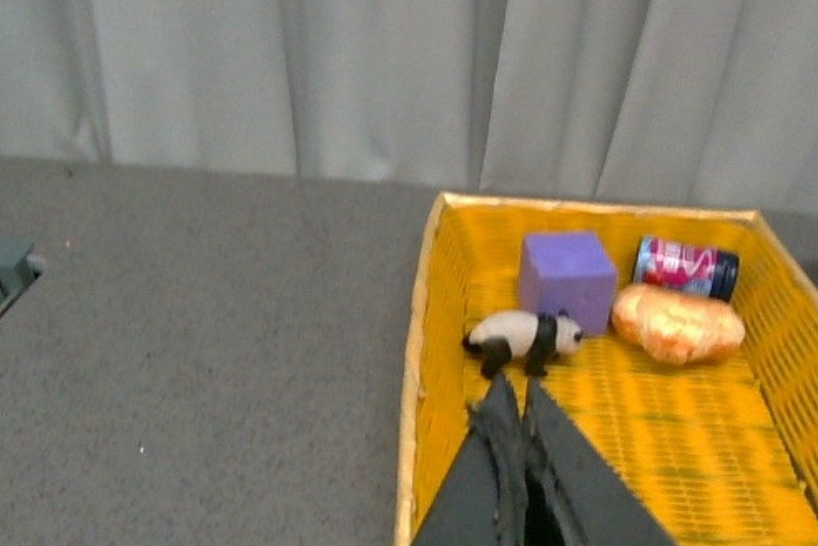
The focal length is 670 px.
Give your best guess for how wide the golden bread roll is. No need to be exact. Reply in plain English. Somewhere near 5 centimetres.
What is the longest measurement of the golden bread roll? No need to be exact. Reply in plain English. Maybe 9 centimetres.
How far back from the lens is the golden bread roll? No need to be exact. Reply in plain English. Roughly 47 centimetres.
